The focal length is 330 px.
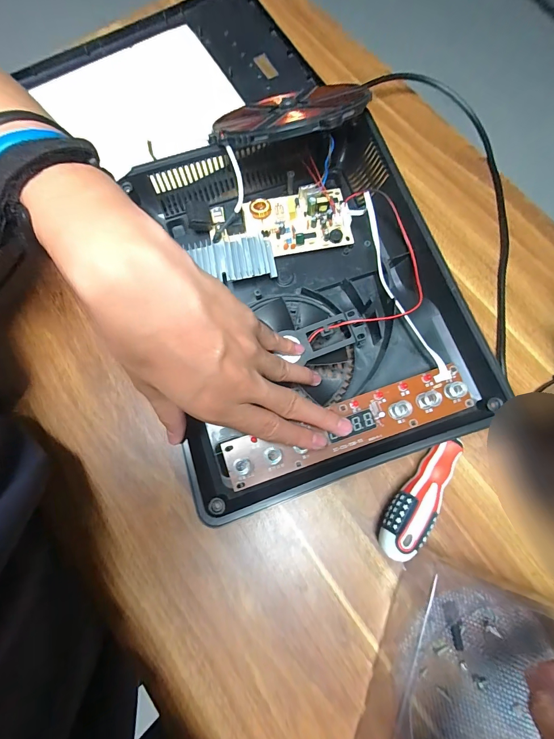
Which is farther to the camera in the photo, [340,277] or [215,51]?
[215,51]

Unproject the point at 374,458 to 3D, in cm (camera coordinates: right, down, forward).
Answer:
(7.8, 7.1, 26.2)

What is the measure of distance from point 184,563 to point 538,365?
0.392 m

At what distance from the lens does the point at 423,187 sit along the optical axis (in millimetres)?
376

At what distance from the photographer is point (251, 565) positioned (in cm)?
28.9

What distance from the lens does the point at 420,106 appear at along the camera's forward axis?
1.290ft

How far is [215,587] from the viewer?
0.940 feet

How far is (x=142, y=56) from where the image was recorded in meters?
0.431

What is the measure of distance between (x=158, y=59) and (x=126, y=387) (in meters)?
0.449

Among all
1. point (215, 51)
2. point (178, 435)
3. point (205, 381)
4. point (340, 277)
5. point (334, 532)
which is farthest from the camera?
point (215, 51)

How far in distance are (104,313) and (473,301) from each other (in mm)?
348

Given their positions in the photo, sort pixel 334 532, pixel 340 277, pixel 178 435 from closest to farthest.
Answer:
pixel 178 435 → pixel 334 532 → pixel 340 277

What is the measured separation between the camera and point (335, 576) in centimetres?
28.6

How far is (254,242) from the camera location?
0.327 m

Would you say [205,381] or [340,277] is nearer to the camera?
[205,381]

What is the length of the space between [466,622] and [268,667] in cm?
17.1

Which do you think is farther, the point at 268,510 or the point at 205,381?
the point at 268,510

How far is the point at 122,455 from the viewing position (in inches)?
12.31

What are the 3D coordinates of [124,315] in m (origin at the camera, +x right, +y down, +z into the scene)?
(-0.077, -0.027, 0.165)

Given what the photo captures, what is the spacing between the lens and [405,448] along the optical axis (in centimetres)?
26.1

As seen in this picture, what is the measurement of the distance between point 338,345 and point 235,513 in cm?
16.2

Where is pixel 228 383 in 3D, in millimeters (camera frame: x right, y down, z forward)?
(-30, 9, 204)

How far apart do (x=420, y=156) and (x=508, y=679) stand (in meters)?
0.517
